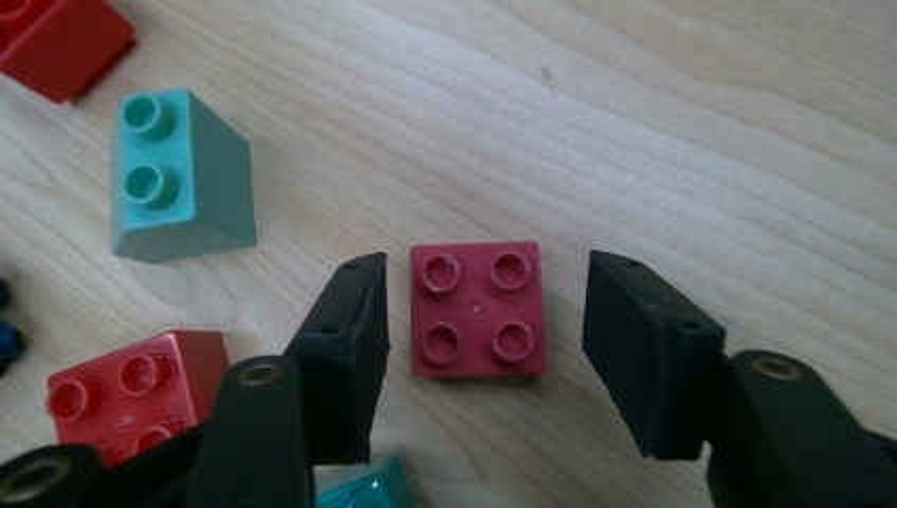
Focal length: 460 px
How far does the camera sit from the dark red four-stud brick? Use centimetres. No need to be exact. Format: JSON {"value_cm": 11}
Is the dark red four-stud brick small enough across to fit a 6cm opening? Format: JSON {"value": true}
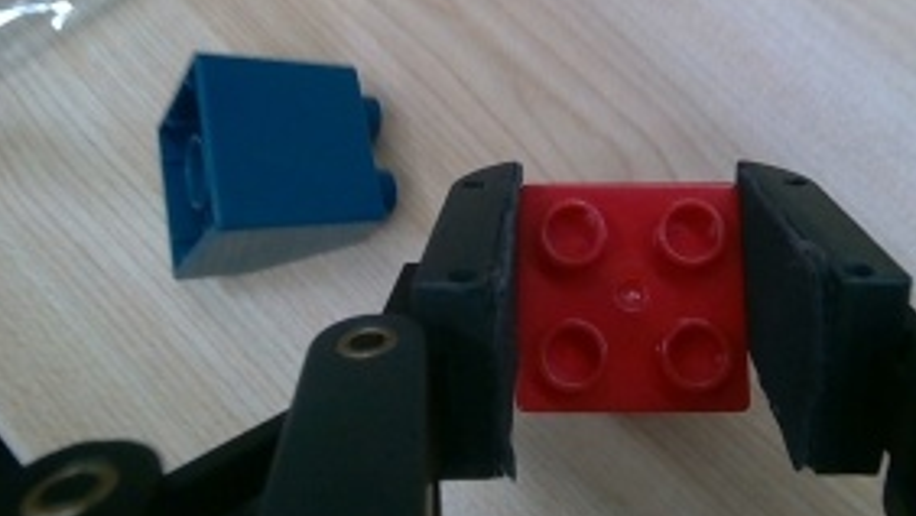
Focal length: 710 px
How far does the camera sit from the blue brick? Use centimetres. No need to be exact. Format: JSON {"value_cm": 12}
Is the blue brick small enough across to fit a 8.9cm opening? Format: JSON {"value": true}
